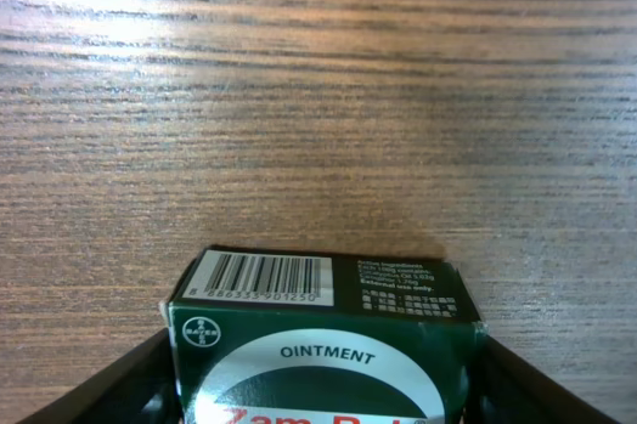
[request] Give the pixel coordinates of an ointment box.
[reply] (322, 352)
